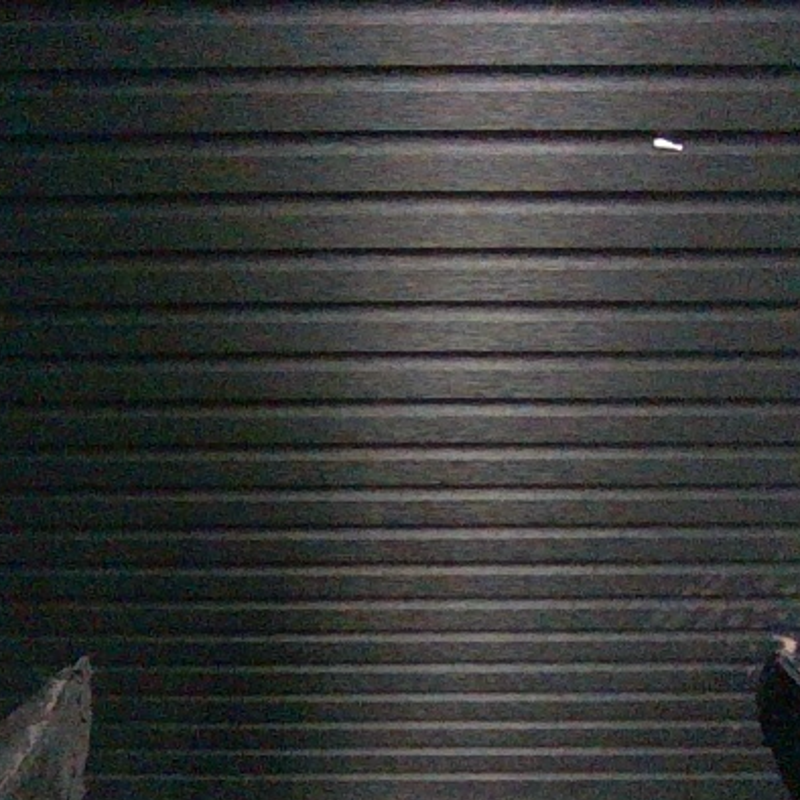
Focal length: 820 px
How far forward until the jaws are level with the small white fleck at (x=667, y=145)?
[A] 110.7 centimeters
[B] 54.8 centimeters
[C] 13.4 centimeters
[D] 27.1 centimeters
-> D
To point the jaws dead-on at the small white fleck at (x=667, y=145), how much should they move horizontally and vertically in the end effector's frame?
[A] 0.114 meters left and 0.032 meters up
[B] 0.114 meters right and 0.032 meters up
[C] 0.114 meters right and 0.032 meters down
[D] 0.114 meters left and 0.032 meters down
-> B
